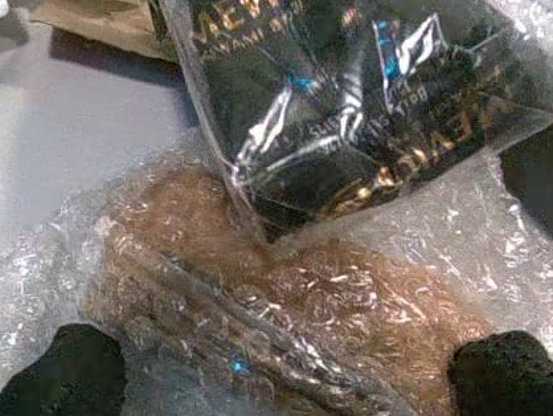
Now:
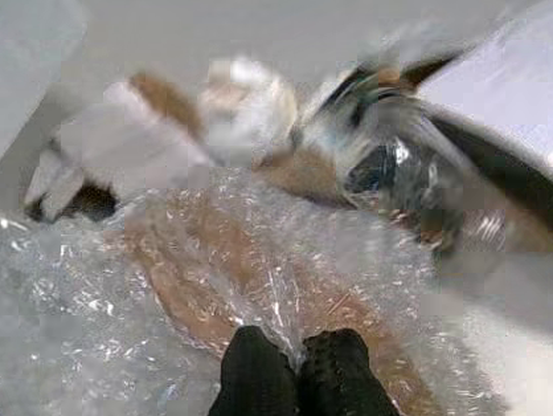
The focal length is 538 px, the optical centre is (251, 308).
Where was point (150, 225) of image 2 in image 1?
moved
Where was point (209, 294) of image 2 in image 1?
moved
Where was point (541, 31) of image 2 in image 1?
out of view
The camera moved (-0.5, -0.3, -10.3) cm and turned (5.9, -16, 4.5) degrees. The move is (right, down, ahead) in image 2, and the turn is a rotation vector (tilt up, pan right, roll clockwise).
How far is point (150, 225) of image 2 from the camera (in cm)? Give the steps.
Same point in image 1: it moved, so can't triangulate
Estimated depth ≈ 12.4 cm
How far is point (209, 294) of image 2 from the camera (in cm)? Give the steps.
Same point in image 1: it moved, so can't triangulate
Estimated depth ≈ 11.7 cm
